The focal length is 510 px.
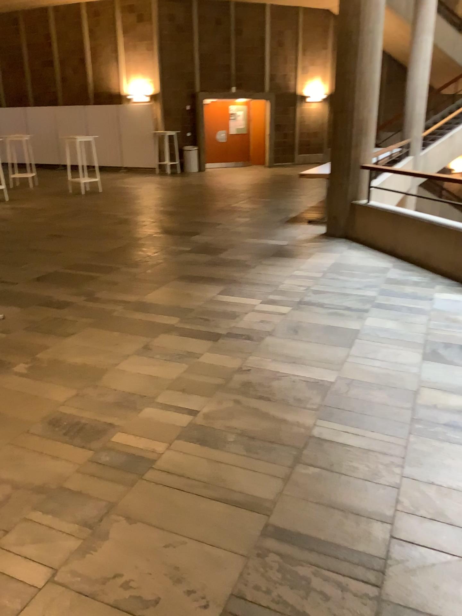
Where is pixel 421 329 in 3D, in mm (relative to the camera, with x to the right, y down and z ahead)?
(1397, 173, 3768)

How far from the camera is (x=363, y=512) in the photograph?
80.1 inches

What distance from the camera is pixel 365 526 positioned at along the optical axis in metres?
1.96

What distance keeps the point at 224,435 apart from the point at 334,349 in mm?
1224

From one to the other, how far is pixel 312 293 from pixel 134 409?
88.4 inches

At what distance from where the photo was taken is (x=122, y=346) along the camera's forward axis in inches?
140

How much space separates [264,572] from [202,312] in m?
2.55

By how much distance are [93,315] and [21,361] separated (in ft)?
2.83

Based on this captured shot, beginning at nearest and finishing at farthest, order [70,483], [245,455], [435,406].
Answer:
[70,483] < [245,455] < [435,406]

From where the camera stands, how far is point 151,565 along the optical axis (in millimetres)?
1798

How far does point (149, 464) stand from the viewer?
2336 millimetres

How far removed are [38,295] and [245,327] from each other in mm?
2058

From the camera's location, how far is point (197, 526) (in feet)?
6.44

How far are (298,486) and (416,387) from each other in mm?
1154

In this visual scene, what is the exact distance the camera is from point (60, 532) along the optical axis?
196 centimetres

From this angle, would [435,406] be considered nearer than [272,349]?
Yes

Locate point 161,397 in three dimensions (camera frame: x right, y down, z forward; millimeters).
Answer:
(-403, 517, 2904)

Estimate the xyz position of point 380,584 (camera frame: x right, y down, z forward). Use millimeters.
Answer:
(499, 937, 1717)

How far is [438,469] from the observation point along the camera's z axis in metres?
2.30

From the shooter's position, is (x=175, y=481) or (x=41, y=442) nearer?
(x=175, y=481)

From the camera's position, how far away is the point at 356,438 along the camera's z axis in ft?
8.21

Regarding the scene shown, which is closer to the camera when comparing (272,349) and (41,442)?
(41,442)

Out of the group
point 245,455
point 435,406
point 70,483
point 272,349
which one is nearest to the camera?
point 70,483
